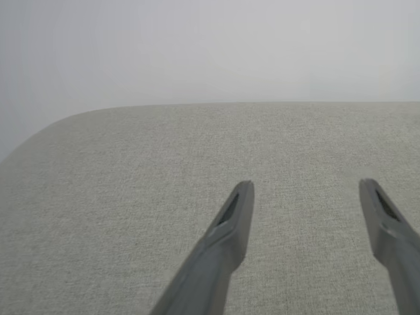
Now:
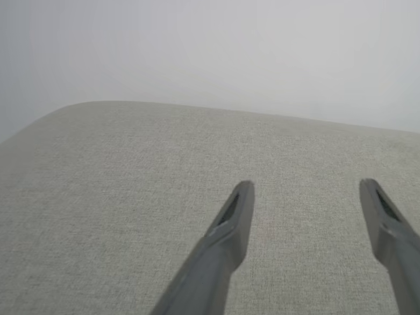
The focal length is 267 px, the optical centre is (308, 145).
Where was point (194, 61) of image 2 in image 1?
[184, 53]
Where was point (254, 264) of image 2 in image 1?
[287, 297]
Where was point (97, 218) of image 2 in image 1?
[95, 260]
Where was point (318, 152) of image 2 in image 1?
[337, 141]
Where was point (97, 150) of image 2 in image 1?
[88, 172]
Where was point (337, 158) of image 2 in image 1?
[361, 145]
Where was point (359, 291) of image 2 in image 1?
hidden
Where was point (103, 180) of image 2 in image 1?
[97, 209]
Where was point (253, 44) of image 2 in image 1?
[245, 25]
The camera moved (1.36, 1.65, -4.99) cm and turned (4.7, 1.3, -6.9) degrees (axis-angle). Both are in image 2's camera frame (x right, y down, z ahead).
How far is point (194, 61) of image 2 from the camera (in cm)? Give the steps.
Match in image 1: (184, 53)
Lens distortion: small
Without the rotation = (184, 53) rotated by (-4.7, -1.3, 6.9) degrees = (191, 62)
Disparity in x = 191 - 194 = -3 px, too small to triangulate
Depth: about 60.0 cm
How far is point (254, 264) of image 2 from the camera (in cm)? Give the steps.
Match in image 1: (287, 297)
Lens distortion: small
Without the rotation = (287, 297) rotated by (-4.7, -1.3, 6.9) degrees = (259, 324)
Disparity in y = 324 - 264 = 60 px
Pixels from centre = 324 - 145 = 179 px
Depth = (focal length * move down - pixels from centre * move ahead) / disparity = (267 * 1.65 - 179 * (-4.99)) / 60 = (440.55 - (-893.21)) / 60 = 1333.76 / 60 = 22.2 cm
